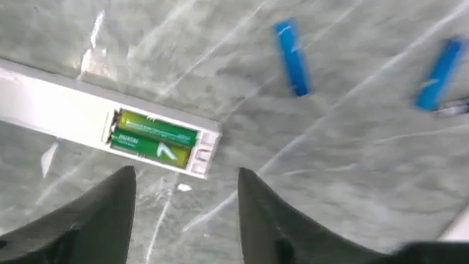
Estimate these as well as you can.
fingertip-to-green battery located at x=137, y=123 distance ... 2.8 in
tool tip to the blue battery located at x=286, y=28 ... 4.2 in
